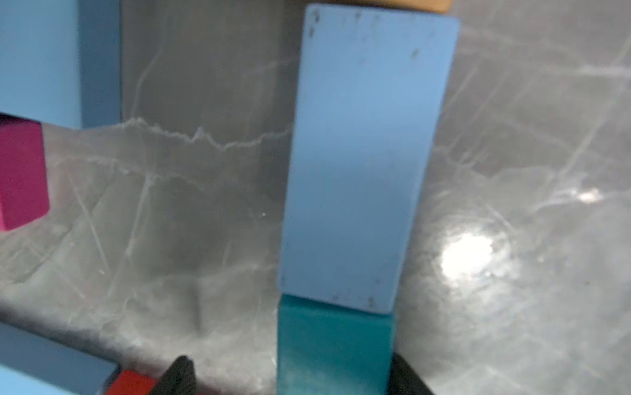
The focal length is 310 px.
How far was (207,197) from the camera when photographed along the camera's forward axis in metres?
0.085

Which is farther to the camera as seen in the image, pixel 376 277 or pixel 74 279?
pixel 74 279

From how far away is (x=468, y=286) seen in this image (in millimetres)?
89

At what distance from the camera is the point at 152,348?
0.335 feet

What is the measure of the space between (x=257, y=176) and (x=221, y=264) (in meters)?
0.029

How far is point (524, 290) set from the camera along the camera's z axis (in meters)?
0.089

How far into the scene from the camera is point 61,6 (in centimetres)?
6.0

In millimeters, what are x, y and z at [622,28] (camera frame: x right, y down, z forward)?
(60, -31, 72)

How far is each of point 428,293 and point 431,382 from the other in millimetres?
29

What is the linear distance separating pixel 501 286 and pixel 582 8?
0.060 m

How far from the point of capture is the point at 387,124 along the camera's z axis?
0.065m

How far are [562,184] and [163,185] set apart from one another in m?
0.101

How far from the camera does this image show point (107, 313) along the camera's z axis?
99mm

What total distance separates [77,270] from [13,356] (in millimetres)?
38

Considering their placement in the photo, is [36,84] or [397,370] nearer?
[36,84]

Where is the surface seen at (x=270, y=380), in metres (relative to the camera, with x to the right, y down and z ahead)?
(-0.016, 0.058, 0.103)

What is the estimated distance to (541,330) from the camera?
9.2cm

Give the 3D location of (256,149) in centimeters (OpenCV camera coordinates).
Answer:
(-1.6, -1.2, 8.1)

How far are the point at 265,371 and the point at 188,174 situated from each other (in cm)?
6.6

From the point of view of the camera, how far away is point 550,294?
0.292ft

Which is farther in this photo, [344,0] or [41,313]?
[41,313]
